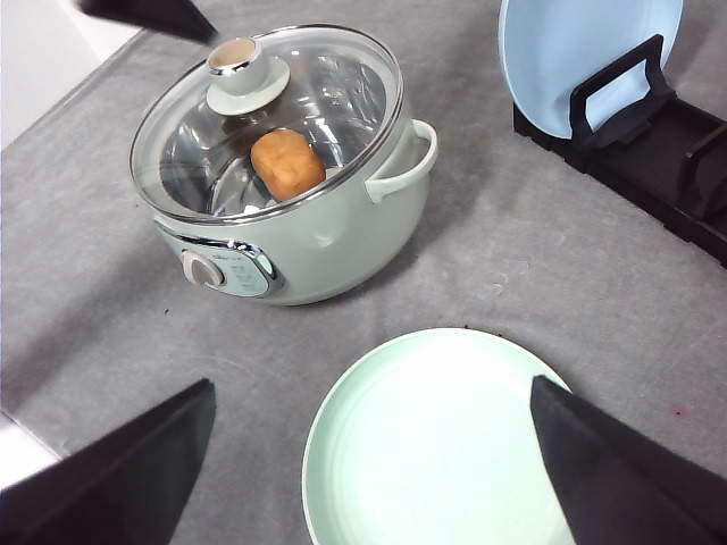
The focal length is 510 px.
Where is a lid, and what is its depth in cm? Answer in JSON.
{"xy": [324, 82], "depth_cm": 50.8}
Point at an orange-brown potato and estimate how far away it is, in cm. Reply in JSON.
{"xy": [286, 164], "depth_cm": 45.4}
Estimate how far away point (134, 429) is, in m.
0.096
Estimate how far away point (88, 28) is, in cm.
84.4
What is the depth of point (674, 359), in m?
0.374
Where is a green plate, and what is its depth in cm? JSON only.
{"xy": [423, 457], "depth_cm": 37.0}
